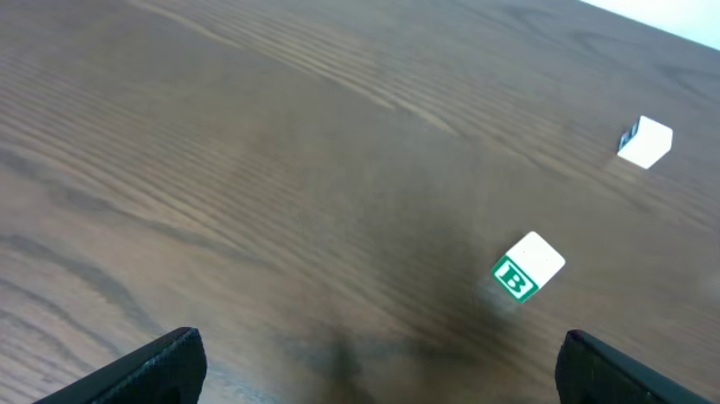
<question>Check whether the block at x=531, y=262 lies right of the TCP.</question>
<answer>Yep.</answer>
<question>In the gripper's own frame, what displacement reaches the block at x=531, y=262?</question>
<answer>Right 9.9 centimeters, down 6.4 centimeters, forward 13.7 centimeters.</answer>
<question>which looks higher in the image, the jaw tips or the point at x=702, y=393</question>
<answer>The jaw tips.</answer>
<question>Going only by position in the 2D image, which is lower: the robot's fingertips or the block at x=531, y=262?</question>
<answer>The robot's fingertips.</answer>
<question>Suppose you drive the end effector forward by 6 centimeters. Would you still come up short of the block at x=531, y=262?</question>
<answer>Yep.</answer>
